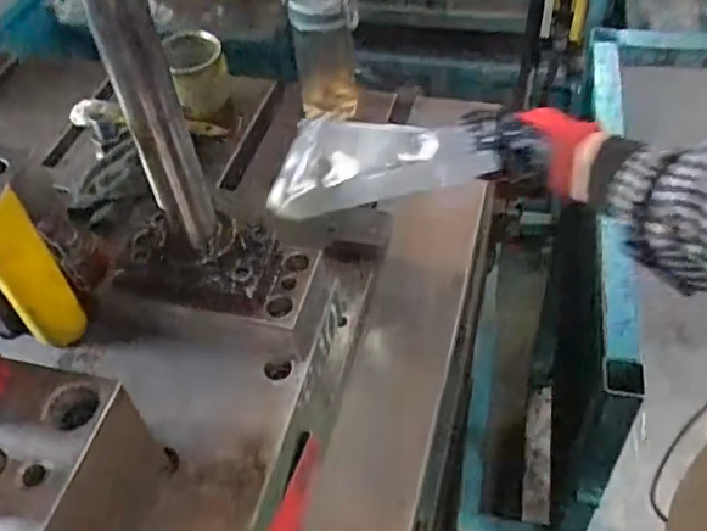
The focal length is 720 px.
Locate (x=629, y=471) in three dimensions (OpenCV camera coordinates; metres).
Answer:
(0.369, 0.276, 0.961)

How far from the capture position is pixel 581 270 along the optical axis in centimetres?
137.1

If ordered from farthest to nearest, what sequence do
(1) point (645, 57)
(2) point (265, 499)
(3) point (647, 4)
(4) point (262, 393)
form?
(3) point (647, 4)
(1) point (645, 57)
(4) point (262, 393)
(2) point (265, 499)

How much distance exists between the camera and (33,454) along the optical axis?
367 millimetres

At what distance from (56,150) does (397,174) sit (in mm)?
465

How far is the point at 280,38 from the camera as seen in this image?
2.472m

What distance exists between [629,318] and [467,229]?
0.192 metres

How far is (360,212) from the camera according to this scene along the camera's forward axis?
26.51 inches

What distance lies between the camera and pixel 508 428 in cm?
176.3

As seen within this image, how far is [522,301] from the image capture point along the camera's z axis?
146.2cm

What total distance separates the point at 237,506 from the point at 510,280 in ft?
3.356

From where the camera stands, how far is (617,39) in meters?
1.093

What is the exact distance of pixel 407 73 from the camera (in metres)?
1.912

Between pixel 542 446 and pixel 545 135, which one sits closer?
pixel 545 135

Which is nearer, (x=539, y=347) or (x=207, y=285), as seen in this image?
(x=207, y=285)

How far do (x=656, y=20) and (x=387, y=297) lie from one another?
7.082ft

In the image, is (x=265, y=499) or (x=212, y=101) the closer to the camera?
(x=265, y=499)

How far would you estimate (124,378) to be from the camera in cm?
50.7

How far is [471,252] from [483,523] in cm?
45.1

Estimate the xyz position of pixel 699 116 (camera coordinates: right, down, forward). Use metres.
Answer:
(0.502, -0.217, 1.045)

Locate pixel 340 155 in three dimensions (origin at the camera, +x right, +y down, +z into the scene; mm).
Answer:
(-13, -106, 692)

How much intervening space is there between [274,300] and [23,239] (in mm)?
171

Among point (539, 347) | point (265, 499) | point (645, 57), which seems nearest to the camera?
point (265, 499)
